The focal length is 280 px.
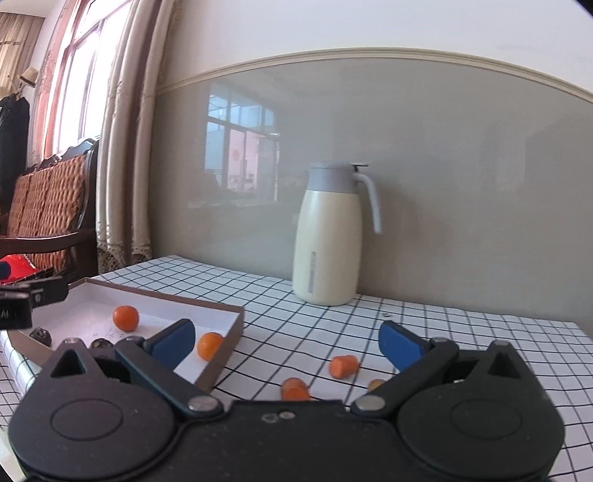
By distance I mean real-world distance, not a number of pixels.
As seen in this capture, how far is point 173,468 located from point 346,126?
0.64m

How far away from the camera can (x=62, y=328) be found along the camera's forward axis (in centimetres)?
32.2

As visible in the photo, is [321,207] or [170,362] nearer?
[170,362]

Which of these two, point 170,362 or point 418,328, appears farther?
point 418,328

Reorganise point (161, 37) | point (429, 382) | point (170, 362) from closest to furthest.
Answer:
point (429, 382) → point (170, 362) → point (161, 37)

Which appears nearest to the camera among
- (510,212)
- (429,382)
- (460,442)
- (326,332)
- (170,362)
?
(460,442)

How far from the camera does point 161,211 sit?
829mm

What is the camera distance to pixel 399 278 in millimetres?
583

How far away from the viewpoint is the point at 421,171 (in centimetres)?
54.0

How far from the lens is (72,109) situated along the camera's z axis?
1.28 metres

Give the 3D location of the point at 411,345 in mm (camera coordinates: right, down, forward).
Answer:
(45, 40, 100)

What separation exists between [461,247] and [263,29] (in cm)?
75.1

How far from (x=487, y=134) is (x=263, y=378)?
0.61 meters

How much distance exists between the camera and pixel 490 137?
0.47 metres

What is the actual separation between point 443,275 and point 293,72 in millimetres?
582

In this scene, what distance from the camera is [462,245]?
0.52 metres

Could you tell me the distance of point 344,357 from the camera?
1.054ft

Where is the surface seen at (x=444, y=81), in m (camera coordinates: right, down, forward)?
(0.321, -0.349, 0.487)

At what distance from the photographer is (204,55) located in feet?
2.35

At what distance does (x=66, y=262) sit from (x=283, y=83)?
2.997ft

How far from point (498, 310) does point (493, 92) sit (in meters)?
0.48

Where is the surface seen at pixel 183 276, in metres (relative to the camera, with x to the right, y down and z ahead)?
(-0.269, 0.082, 0.637)

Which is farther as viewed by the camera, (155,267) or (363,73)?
(155,267)
